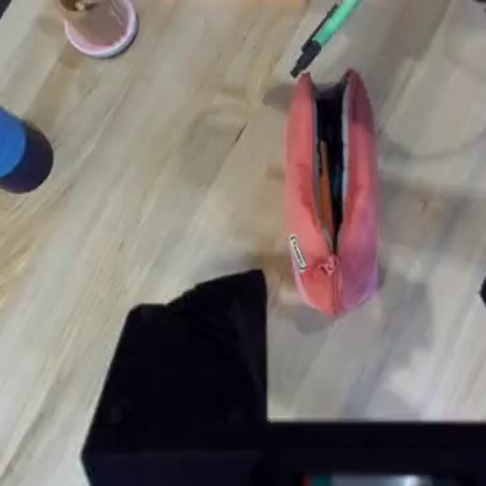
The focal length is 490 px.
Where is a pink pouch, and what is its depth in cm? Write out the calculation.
Location: (331, 162)
Opposite edges: (332, 87), (332, 315)
Span in pixels = 315 - 87 = 228 px
Physical span: about 22.4 cm
Depth = focal length * physical span / span in pixels = 490 * 22.4 / 228 = 48.1 cm
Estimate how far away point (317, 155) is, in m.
0.456
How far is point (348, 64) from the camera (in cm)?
53.8
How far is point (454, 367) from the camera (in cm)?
49.4
